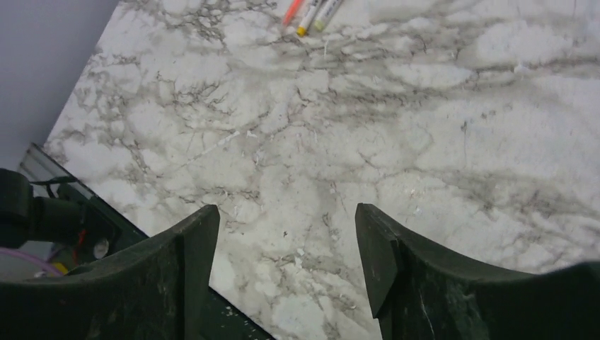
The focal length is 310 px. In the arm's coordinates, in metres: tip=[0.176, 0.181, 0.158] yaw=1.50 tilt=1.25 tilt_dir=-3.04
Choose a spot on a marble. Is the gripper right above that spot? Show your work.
Marble: at (417, 112)
Where the gripper would land: (369, 240)
Offset right in the image ≈ 0.057 m
Offset up in the image ≈ 0.113 m
Image right, in the arm's axes = (cos(yaw), sin(yaw)) = (cos(1.50), sin(1.50)) = (0.071, 0.997)
Image up, in the arm's axes = (-sin(yaw), cos(yaw)) = (-0.997, 0.071)
Move = offset right · image right + offset up · image up = 0.057 · (0.071, 0.997) + 0.113 · (-0.997, 0.071) = (-0.109, 0.065) m
Goal = tip + move = (0.176, 0.181) + (-0.109, 0.065) = (0.067, 0.246) m
Length of the move = √((-0.109)² + 0.065²) = 0.127 m
Lined up (within 0.02 m)? 0.127 ≥ 0.02, so no
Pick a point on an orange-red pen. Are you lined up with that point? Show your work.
Orange-red pen: at (290, 15)
Where the gripper would land: (369, 240)
Offset right in the image ≈ -0.075 m
Offset up in the image ≈ 0.286 m
Image right, in the arm's axes = (cos(yaw), sin(yaw)) = (cos(1.50), sin(1.50)) = (0.071, 0.997)
Image up, in the arm's axes = (-sin(yaw), cos(yaw)) = (-0.997, 0.071)
Move = offset right · image right + offset up · image up = -0.075 · (0.071, 0.997) + 0.286 · (-0.997, 0.071) = (-0.290, -0.054) m
Goal = tip + move = (0.176, 0.181) + (-0.290, -0.054) = (-0.114, 0.127) m
Length of the move = √((-0.290)² + (-0.054)²) = 0.295 m
Lined up (within 0.02 m)? 0.295 ≥ 0.02, so no
